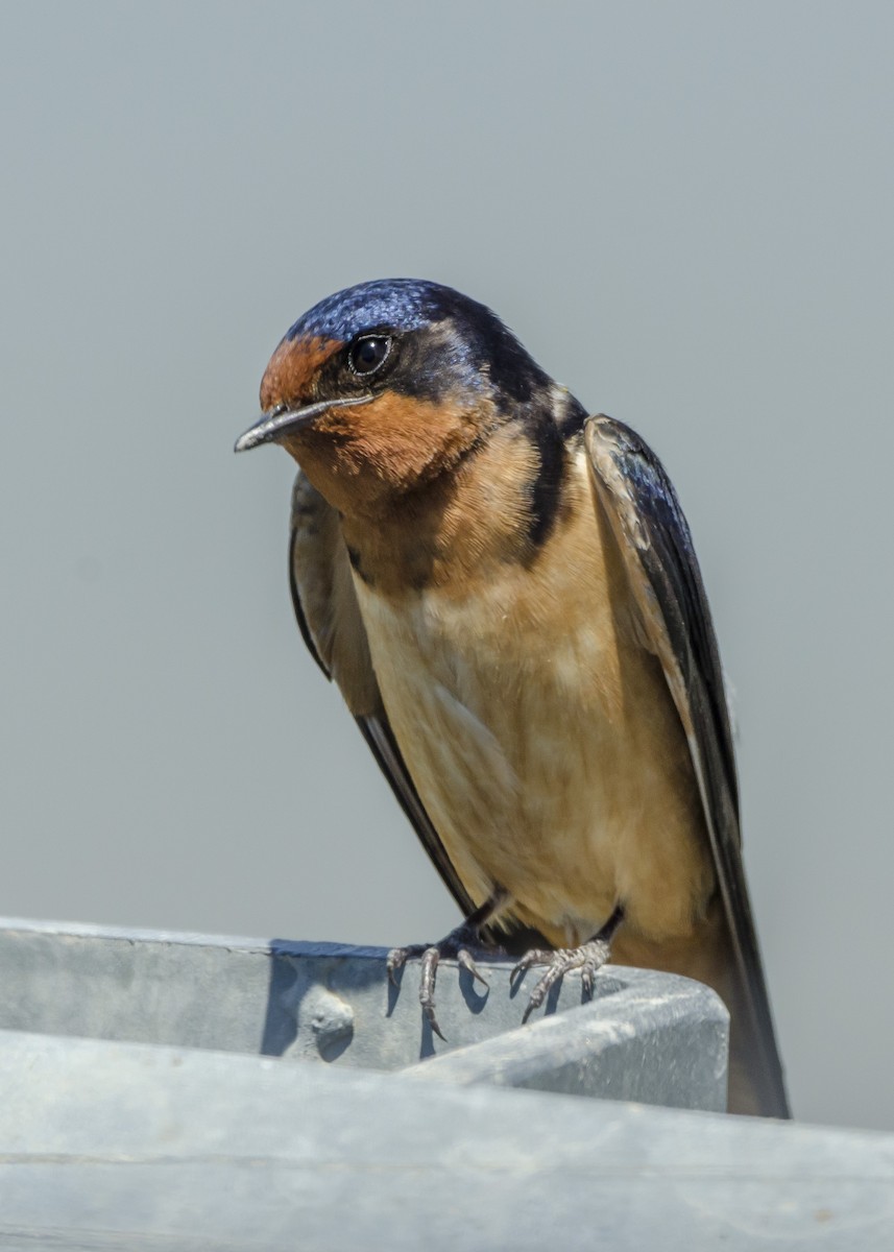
What's the 3D distance the barn swallow located at (517, 649) to the point at (61, 954) in inches? Number only.
3.8
Could you work out the distance between the point at (124, 986) and the point at (469, 424) in inches? Number only.
4.4
Find how much deeper the point at (602, 893) is than the point at (61, 954) in this image. [inches] Number only.
4.2
Report the depth value at the point at (124, 986). [inches] Number only.
10.7
Depth reading at the barn swallow located at (517, 649) in inches? Number only.
13.8
